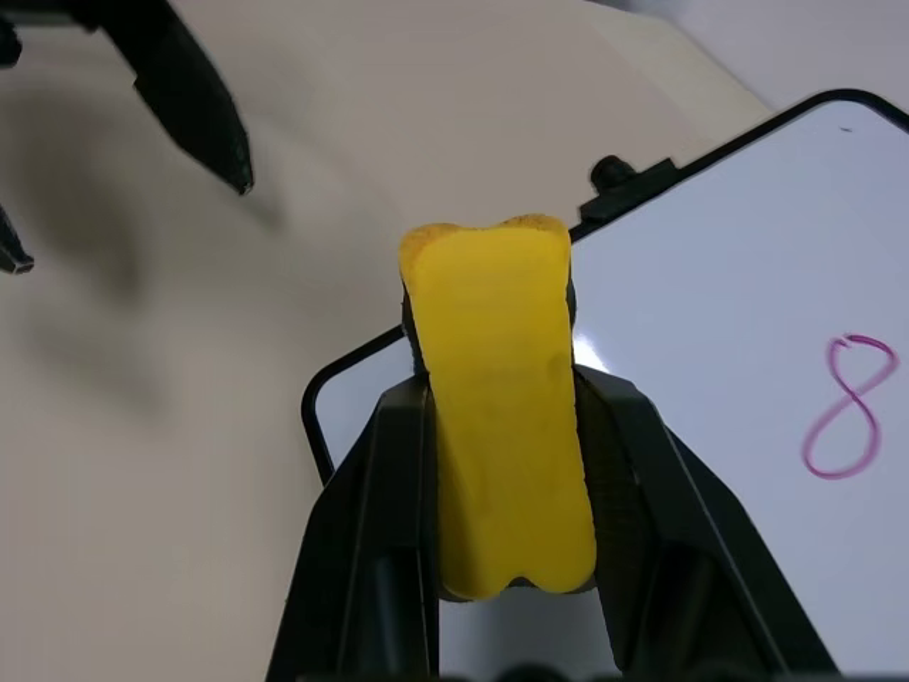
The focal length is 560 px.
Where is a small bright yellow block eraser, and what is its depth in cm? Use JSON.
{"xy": [487, 287], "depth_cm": 9.3}
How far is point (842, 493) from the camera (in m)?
0.127
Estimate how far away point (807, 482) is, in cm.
13.0
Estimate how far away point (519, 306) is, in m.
0.092
